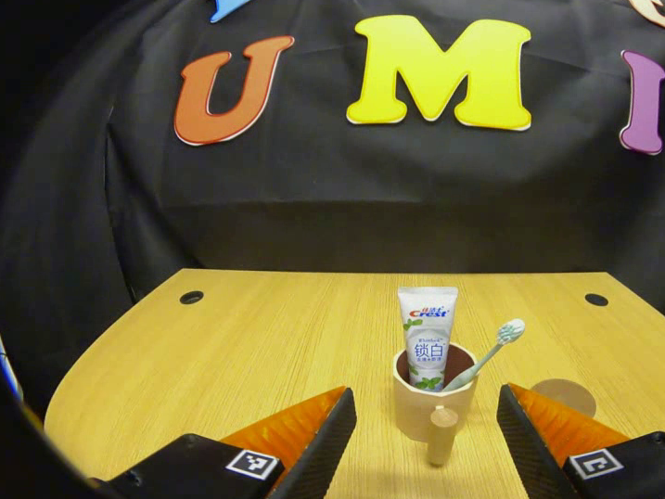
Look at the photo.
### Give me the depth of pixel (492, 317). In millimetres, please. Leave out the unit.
387

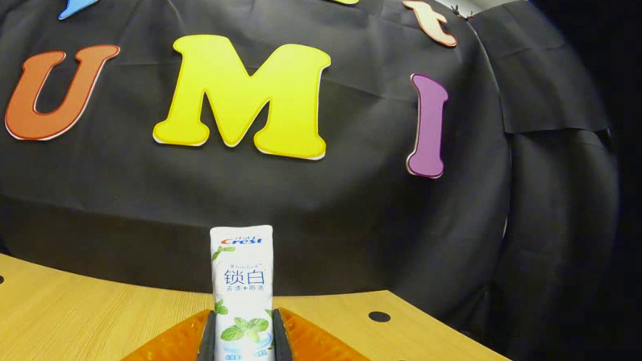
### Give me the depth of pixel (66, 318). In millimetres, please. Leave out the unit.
175

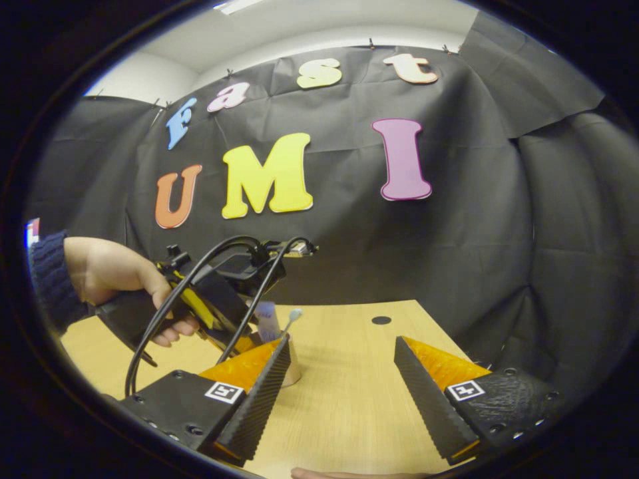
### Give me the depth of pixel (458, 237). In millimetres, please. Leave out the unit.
549

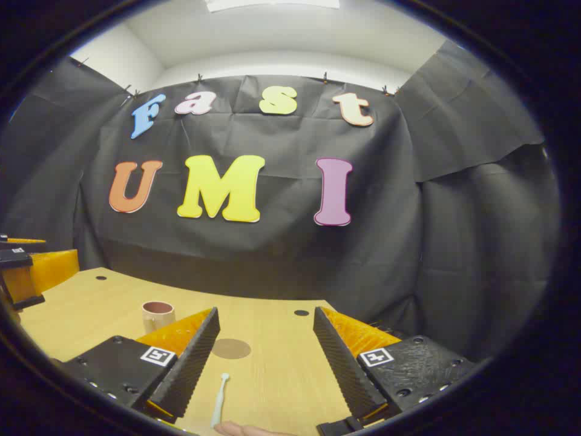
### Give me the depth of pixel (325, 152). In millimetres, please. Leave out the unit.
812

